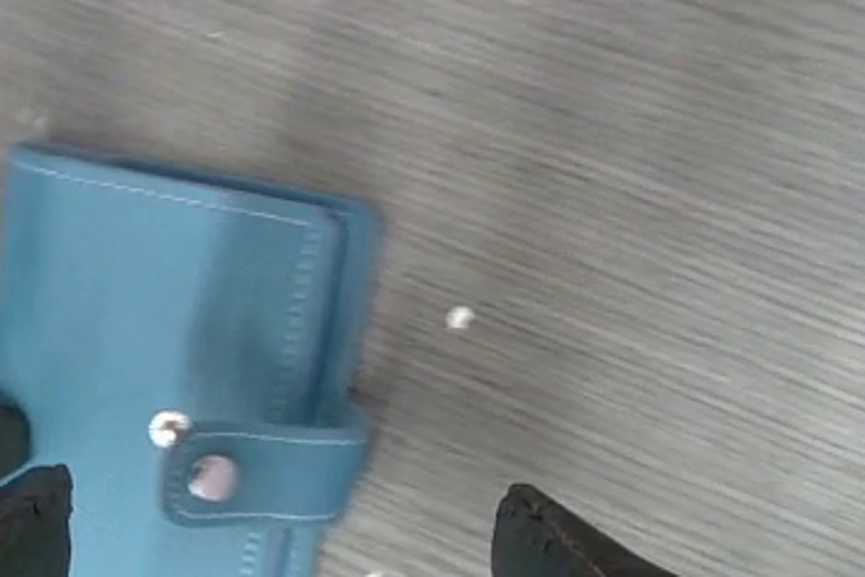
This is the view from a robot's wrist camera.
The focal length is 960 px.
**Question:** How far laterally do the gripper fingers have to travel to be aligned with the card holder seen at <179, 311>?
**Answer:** 2.0 centimetres to the left.

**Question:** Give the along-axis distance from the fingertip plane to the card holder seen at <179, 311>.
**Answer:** 5.2 centimetres ahead.

